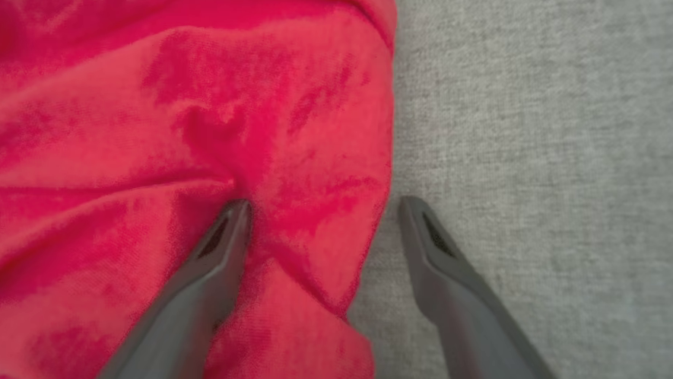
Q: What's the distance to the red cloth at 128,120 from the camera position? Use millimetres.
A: 93
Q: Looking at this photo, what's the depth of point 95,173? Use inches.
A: 3.7
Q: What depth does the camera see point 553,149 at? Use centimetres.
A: 9.2
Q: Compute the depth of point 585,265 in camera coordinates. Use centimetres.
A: 8.5
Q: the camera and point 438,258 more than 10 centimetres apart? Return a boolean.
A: false
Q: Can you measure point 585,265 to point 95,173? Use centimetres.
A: 11.9
